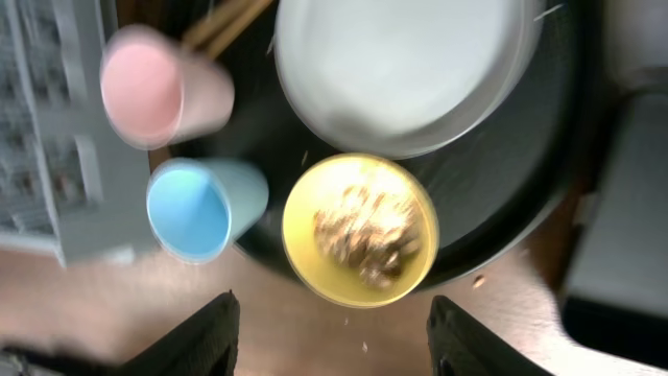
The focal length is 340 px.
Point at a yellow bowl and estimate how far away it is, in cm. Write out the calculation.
Pixel: (332, 280)
Edges: (303, 175), (414, 285)
Apparent span = √((414 − 303)² + (285 − 175)²) = 156 px
True span ≈ 12.2 cm
Distance from the camera = focal length × true span / apparent span = 340 × 12.2 / 156 = 26.6 cm
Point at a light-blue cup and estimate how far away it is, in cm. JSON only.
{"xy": [207, 194], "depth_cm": 30.3}
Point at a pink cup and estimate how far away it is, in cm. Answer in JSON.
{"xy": [168, 92], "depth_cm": 29.2}
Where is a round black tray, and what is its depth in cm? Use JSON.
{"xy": [487, 177], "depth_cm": 27.1}
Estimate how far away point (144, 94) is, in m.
0.280
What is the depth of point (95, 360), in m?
0.474
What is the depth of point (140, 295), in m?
0.421
